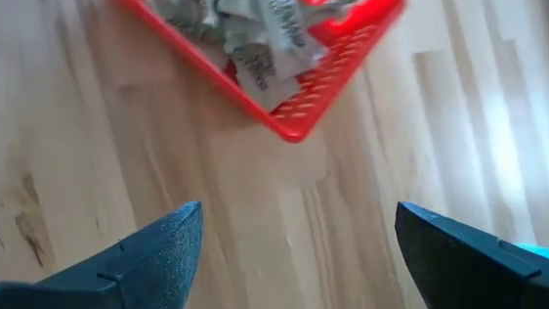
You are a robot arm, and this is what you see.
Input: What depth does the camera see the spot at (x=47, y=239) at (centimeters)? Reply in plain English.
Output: The spot at (x=47, y=239) sits about 17.1 centimeters away.
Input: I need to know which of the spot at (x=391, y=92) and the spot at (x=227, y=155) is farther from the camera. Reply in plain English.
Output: The more distant is the spot at (x=391, y=92).
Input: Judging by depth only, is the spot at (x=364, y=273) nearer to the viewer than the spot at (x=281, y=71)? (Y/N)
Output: N.
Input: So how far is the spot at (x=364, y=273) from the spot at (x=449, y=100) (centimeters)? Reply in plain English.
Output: Roughly 15.5 centimeters.
